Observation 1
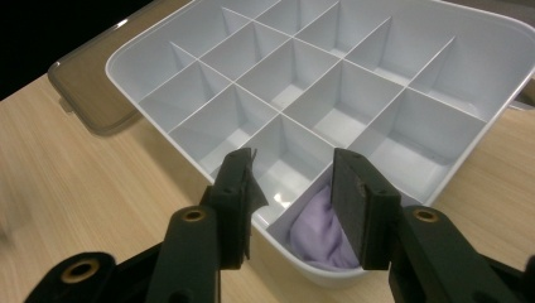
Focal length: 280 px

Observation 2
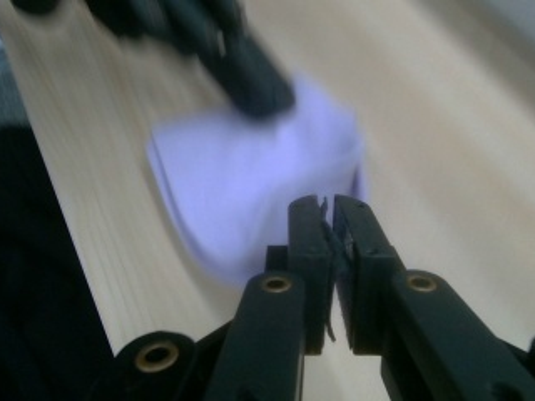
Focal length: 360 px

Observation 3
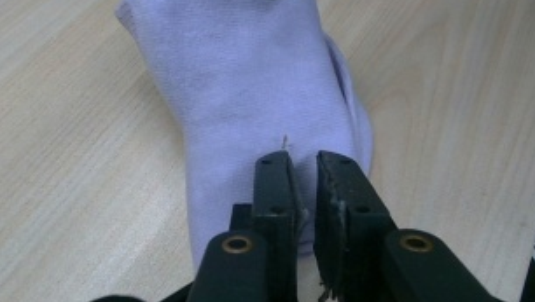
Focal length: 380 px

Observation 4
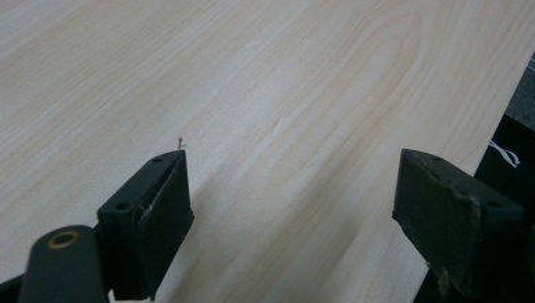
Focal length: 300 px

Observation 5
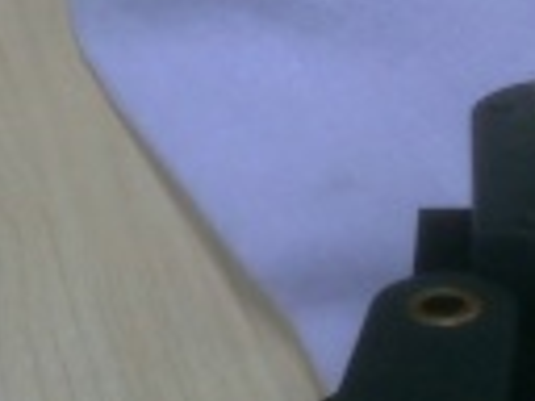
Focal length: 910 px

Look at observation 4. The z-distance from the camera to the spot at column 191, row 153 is 122 millimetres.
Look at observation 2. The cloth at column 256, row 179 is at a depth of 163 millimetres.
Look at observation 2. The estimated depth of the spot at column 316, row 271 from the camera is 68 millimetres.
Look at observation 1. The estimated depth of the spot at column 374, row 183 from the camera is 74 millimetres.
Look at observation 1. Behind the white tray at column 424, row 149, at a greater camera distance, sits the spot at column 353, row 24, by 66 millimetres.
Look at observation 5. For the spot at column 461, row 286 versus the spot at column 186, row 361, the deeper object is the spot at column 186, row 361.
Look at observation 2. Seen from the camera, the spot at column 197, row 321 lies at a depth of 149 millimetres.
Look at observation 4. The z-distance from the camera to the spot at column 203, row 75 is 136 millimetres.
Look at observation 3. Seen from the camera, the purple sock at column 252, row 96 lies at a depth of 104 millimetres.
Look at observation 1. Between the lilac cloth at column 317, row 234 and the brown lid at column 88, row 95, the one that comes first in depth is the lilac cloth.
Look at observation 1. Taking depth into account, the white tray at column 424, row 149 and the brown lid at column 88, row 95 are 419 millimetres apart.
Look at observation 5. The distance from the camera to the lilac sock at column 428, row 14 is 166 millimetres.
